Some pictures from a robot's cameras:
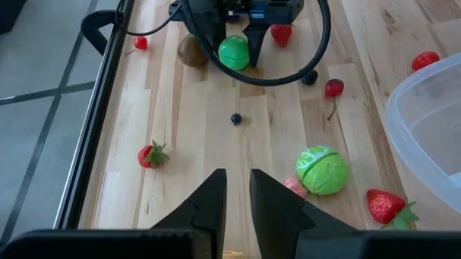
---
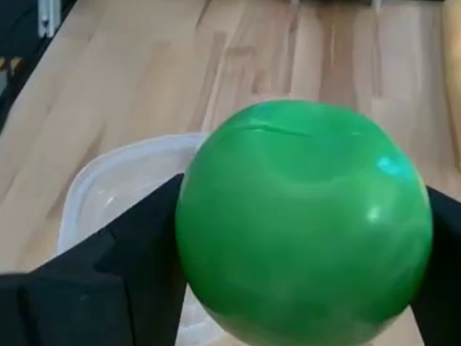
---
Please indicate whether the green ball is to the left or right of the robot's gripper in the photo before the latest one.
right
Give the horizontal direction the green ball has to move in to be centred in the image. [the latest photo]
left
